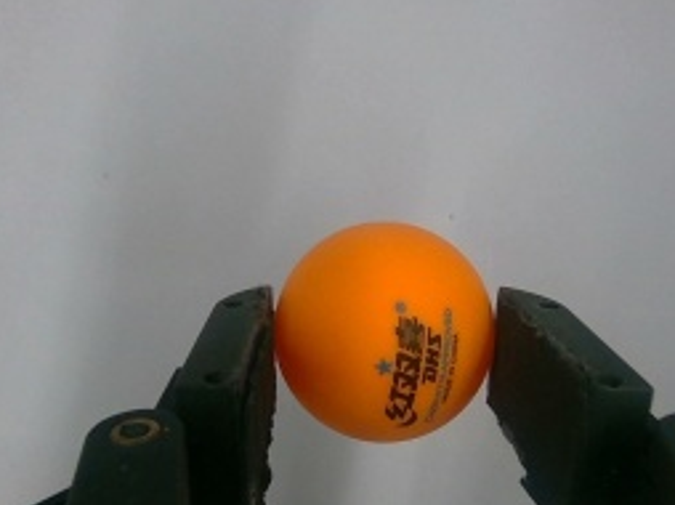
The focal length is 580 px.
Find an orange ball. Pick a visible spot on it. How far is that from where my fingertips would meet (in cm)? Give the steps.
Where the fingertips would meet: pixel (384, 336), depth ≈ 11.4 cm
Orange ball: pixel (384, 330), depth ≈ 7.7 cm
Ahead = object depth - fingertip depth = 7.7 - 11.4 = -3.7 cm
Right of the fingertips ≈ -0.3 cm
Down from the fingertips ≈ -0.3 cm
Distance = sqrt(ahead^2 + right^2 + down^2) = sqrt((-3.7)^2 + (-0.3)^2 + (-0.3)^2) = 3.7 cm
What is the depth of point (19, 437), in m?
0.21
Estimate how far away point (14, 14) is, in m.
0.23
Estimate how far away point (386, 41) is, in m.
0.21
